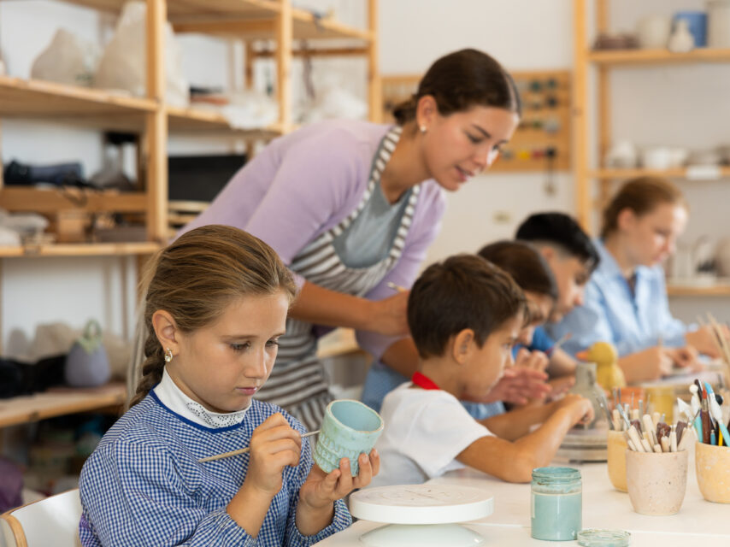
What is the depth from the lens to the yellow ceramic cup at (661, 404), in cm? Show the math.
Edges: (668, 385), (668, 424)
True span across the view: about 6.9 cm
Span in the image = 424 - 385 = 39 px
Focal length: about 1970 px
Depth = focal length * true span / span in the image = 1970 * 6.9 / 39 = 348.5 cm
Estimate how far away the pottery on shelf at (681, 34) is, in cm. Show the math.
Edges: (681, 19), (681, 52)
True span across the view: about 12.1 cm
Span in the image = 52 - 19 = 33 px
Depth = focal length * true span / span in the image = 1970 * 12.1 / 33 = 722.3 cm
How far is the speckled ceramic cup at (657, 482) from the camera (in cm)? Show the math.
Edges: (657, 452), (657, 516)
True span across the view: about 8.9 cm
Span in the image = 516 - 452 = 64 px
Depth = focal length * true span / span in the image = 1970 * 8.9 / 64 = 274.0 cm
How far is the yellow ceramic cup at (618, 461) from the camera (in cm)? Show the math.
Edges: (616, 430), (617, 491)
True span across the view: about 9.1 cm
Span in the image = sqrt((617 - 616)^2 + (491 - 430)^2) = 61 px
Depth = focal length * true span / span in the image = 1970 * 9.1 / 61 = 293.9 cm
